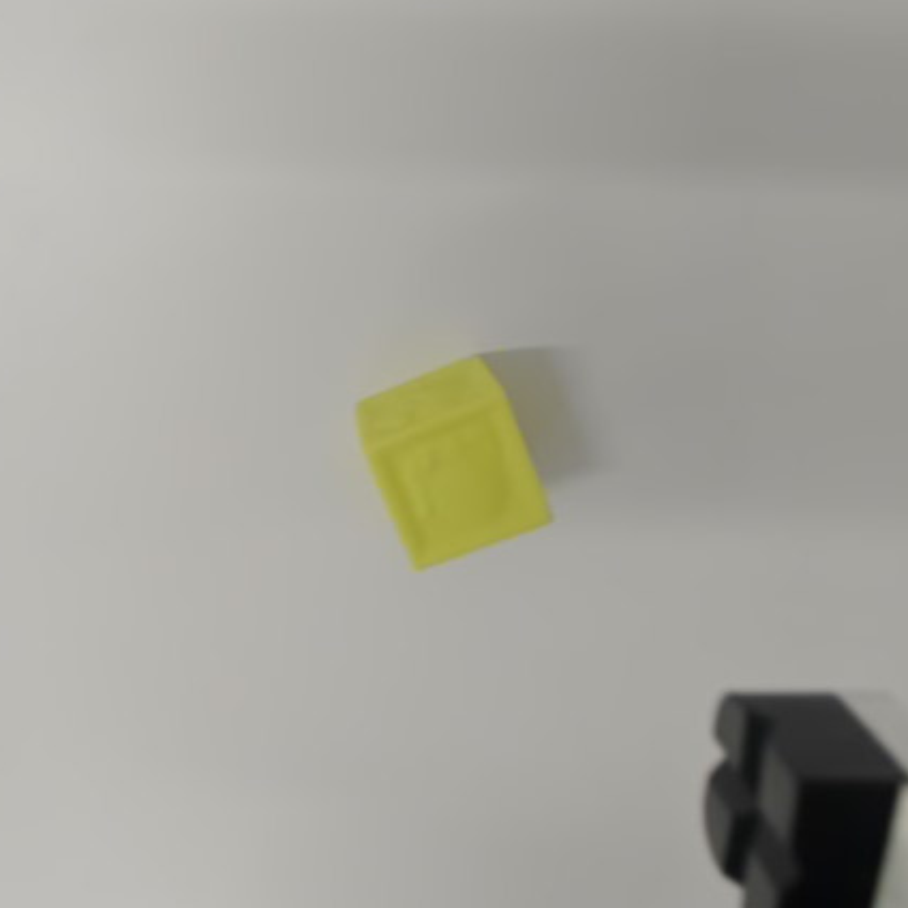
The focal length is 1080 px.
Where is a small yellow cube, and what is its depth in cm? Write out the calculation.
Position in the image: (442, 440)
Endpoints: (418, 380), (484, 545)
Span in pixels = sqrt((484 - 418)**2 + (545 - 380)**2) = 178 px
Real span ~ 6.7 cm
Depth = focal length * real span / span in pixels = 1080 * 6.7 / 178 = 40.7 cm
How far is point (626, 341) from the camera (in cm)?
42.6
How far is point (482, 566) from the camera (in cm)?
45.6
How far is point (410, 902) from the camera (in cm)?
51.1
